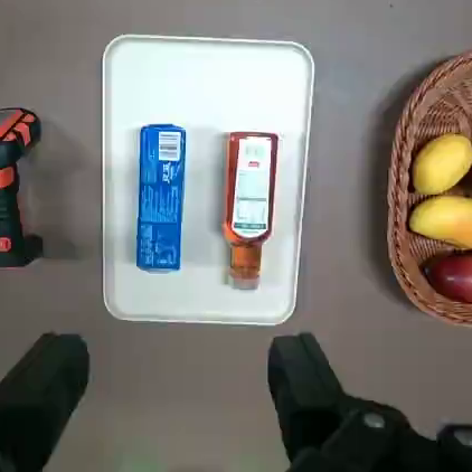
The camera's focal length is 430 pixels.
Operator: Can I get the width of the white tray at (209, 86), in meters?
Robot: 0.266 m
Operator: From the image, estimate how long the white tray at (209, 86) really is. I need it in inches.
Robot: 14.8 in
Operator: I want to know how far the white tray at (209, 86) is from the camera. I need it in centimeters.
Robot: 55.1 cm
